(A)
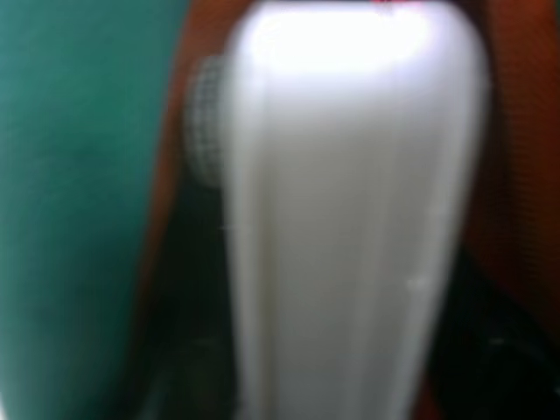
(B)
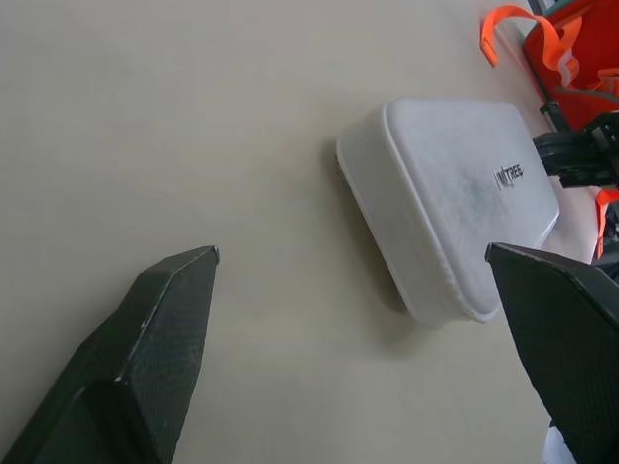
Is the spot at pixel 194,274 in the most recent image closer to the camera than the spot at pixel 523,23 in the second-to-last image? No.
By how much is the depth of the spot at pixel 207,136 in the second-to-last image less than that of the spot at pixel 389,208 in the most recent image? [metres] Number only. 0.067
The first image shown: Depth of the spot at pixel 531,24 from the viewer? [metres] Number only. 0.055
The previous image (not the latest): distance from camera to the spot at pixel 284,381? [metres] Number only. 0.058
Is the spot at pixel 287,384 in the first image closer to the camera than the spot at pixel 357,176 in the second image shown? Yes.
